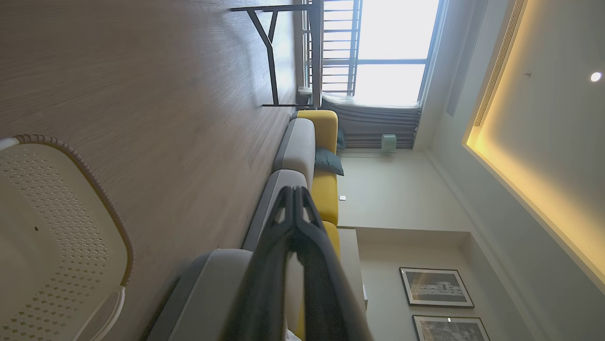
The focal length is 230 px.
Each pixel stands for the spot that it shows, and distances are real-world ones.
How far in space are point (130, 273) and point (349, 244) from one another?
1.97 m

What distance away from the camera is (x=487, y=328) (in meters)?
1.76

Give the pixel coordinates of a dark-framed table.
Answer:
(284, 52)

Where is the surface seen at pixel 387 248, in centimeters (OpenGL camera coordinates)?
(91.3, -91.1, -241.4)

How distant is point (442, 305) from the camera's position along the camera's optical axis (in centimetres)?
193.9

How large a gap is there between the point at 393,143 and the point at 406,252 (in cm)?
156.0

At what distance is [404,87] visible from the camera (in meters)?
3.35

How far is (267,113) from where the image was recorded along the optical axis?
6.004 ft

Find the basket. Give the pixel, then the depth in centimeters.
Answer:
(52, 236), 38.2 centimeters

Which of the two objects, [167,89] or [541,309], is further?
[541,309]

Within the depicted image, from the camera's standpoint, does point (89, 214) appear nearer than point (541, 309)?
Yes

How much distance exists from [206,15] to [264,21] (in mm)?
888

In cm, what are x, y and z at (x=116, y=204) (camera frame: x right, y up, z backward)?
(-44.3, -10.2, -53.9)

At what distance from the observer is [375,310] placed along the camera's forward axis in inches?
74.77

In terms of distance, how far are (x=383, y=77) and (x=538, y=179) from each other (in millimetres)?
2185

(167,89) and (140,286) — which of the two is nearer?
(140,286)

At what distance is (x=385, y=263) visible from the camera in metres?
2.27

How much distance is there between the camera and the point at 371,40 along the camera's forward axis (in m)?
3.08

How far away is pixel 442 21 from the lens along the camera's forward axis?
9.028ft
